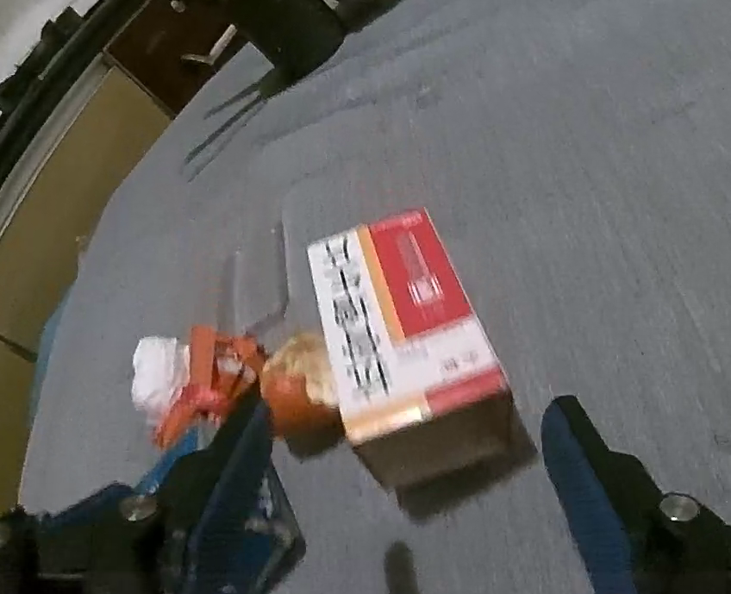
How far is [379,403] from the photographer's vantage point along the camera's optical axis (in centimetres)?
14.7

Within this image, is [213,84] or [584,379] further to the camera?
[213,84]

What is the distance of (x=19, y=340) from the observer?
22.43 inches

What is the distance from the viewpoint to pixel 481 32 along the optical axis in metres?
0.311

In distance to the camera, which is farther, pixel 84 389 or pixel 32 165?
pixel 32 165

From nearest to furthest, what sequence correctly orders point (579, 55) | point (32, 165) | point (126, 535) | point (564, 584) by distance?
point (126, 535)
point (564, 584)
point (579, 55)
point (32, 165)

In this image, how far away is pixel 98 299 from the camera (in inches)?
18.21

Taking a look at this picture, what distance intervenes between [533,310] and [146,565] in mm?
162

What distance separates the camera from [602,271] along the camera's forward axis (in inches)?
7.16

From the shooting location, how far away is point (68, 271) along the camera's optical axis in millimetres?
629

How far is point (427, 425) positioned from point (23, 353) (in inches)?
24.69

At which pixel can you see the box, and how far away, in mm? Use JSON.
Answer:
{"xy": [405, 347], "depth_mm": 155}

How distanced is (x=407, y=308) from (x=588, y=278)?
73 millimetres

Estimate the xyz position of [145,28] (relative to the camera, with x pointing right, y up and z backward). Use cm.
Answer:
(-36.0, 41.9, -71.5)

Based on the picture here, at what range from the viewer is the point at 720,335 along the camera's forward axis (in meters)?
0.142

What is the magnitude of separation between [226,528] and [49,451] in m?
0.403

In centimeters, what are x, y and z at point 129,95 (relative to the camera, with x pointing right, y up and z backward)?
(-36.2, 29.7, -70.2)

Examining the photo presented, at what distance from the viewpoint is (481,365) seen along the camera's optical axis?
0.145m
